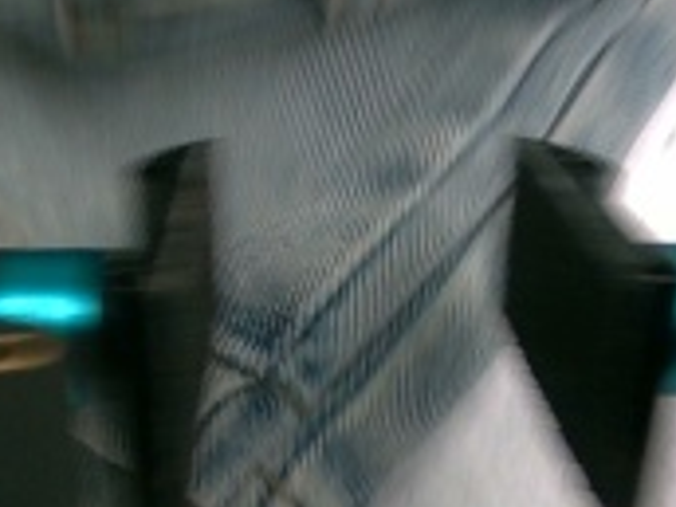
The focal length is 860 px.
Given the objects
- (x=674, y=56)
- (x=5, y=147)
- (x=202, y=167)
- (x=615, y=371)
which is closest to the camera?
(x=615, y=371)

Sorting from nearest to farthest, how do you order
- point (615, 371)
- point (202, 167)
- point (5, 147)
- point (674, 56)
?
1. point (615, 371)
2. point (202, 167)
3. point (5, 147)
4. point (674, 56)

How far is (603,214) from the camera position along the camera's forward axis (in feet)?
0.309

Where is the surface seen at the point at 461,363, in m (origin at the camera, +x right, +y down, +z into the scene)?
(0.018, 0.016, 0.123)

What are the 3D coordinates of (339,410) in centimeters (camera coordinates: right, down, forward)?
(0.0, 2.1, 11.6)

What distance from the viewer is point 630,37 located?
0.482 ft

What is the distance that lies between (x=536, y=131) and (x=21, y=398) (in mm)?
94

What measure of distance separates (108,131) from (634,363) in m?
0.088

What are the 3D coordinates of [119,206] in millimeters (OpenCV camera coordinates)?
(-32, -7, 123)

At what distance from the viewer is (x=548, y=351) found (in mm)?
99

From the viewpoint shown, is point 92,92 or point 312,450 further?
point 92,92

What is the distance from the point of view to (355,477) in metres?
0.113

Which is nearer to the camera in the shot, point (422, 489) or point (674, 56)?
point (422, 489)

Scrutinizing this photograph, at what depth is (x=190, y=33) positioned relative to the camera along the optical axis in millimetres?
131

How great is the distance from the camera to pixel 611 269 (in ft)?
0.275

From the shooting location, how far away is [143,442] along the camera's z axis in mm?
82

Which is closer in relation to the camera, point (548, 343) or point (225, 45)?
point (548, 343)

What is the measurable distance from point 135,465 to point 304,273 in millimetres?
47

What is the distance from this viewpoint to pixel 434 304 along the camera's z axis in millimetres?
124

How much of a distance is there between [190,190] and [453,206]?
0.149 ft

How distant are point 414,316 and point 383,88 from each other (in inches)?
1.52

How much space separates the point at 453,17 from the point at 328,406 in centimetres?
6.8

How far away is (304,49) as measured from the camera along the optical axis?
140 mm
